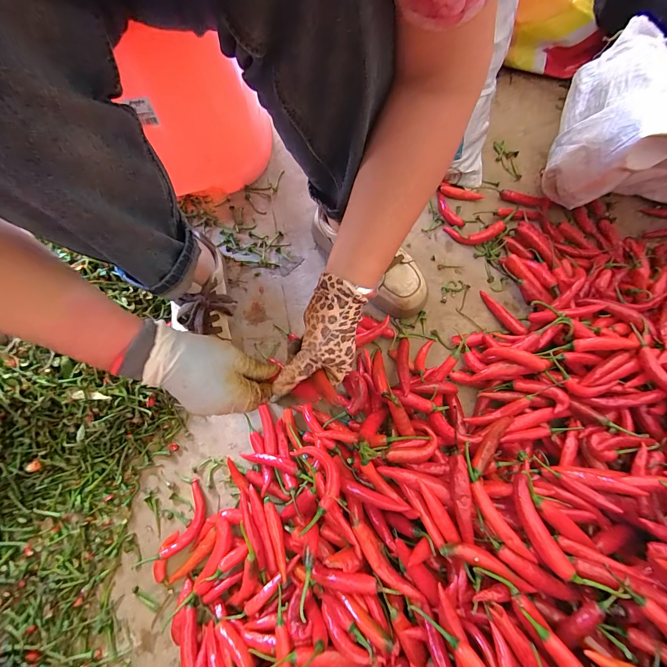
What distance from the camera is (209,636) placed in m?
0.382

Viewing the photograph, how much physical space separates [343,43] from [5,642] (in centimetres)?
75.5

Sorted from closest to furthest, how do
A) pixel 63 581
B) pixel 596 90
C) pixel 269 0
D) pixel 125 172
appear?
pixel 269 0, pixel 125 172, pixel 63 581, pixel 596 90

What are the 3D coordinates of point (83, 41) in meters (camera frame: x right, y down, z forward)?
(-0.141, -0.165, 0.180)

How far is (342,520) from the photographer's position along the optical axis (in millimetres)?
388

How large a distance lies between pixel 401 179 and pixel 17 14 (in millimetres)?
254

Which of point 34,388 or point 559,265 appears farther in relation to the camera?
point 559,265

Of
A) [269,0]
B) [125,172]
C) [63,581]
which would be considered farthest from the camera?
[63,581]

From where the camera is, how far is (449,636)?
1.005ft

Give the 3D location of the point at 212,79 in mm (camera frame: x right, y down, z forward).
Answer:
(-199, -419, 526)

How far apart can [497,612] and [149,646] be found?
433 millimetres

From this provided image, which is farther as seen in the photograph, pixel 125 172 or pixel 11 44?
pixel 125 172

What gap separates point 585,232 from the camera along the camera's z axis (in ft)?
1.940

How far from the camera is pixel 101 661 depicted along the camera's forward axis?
40.4 cm

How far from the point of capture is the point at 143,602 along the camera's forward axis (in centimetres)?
42.6

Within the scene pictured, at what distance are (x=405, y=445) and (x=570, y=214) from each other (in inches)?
21.29

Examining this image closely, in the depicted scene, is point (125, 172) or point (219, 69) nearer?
point (125, 172)

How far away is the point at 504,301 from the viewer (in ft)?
1.856

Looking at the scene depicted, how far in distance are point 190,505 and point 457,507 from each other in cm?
36.7

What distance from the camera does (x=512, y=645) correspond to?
0.985ft

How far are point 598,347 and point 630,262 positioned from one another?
0.197 m

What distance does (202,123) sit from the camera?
0.550 meters

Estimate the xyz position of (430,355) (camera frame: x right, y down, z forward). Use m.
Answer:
(0.167, 0.038, 0.549)
